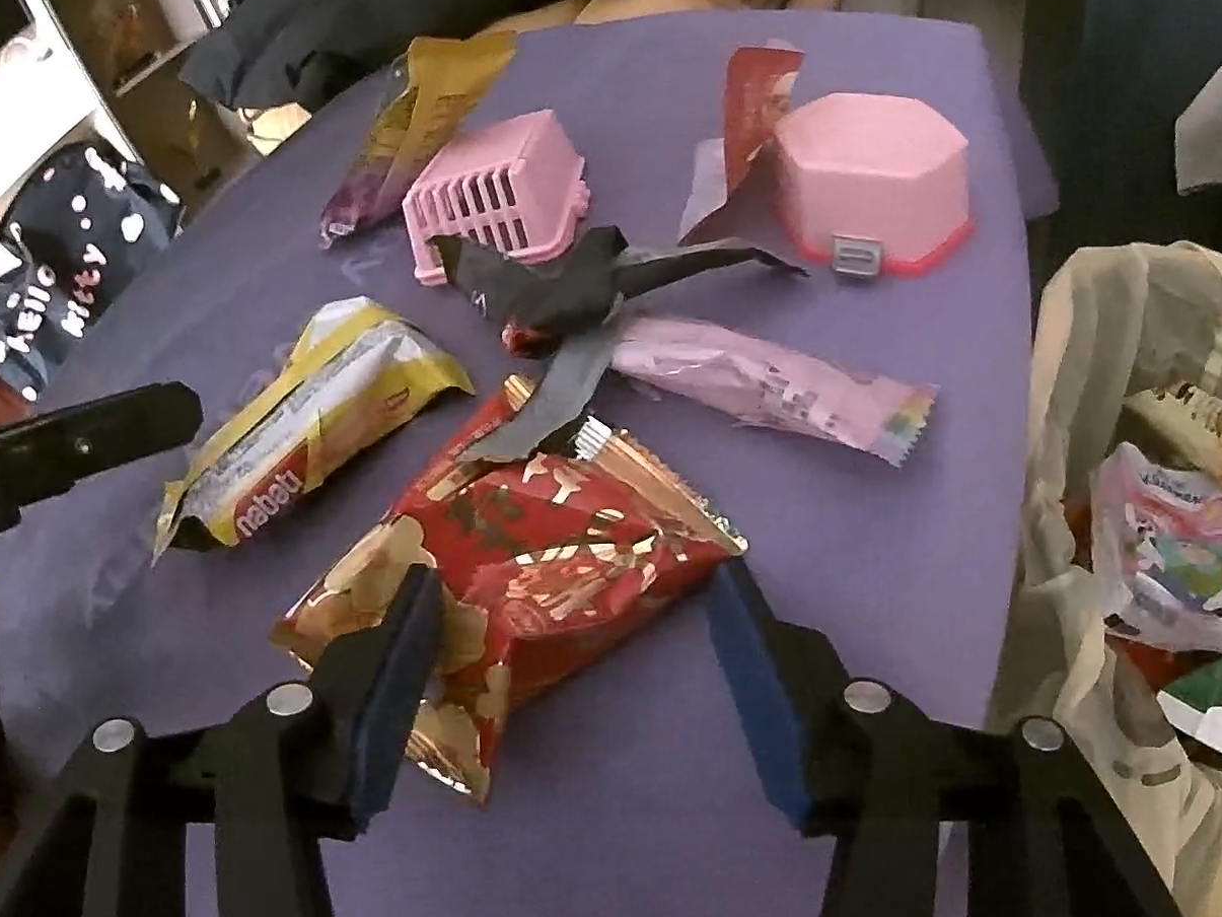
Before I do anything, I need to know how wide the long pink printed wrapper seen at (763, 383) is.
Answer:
0.019 m
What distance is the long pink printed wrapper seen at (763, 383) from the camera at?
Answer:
0.132 m
